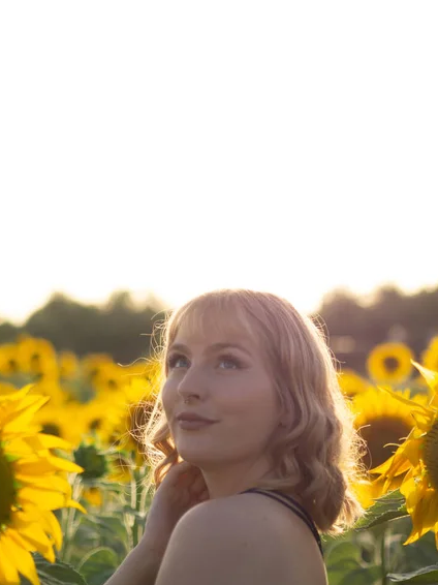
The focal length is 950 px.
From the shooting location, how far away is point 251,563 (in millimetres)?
1760

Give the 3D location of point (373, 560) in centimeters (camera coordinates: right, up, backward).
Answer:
(64, -110, -391)

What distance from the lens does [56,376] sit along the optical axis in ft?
29.2

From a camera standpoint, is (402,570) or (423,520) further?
(402,570)

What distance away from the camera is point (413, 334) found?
1156 centimetres

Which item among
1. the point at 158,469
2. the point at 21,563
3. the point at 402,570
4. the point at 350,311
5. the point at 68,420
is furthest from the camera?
the point at 350,311

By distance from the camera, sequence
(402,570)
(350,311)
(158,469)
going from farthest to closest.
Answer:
(350,311) > (402,570) > (158,469)

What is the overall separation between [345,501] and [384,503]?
166 mm

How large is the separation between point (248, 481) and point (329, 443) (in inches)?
8.1

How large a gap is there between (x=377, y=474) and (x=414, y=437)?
50.7 inches

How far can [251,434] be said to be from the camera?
199 centimetres

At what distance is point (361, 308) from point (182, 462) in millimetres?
12838

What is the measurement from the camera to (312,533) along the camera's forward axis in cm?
194

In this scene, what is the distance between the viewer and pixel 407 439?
2156 millimetres

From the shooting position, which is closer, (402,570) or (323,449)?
(323,449)

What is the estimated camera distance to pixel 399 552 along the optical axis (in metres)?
3.61

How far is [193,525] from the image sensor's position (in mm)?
1810

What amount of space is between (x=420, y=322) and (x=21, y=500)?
41.1 feet

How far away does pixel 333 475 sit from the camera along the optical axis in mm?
2080

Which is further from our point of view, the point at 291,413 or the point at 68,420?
the point at 68,420

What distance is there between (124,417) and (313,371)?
5.31ft

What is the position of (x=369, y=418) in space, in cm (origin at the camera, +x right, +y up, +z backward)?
(55, -46, -346)

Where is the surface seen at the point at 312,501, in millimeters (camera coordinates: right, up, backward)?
(200, -449, -2033)
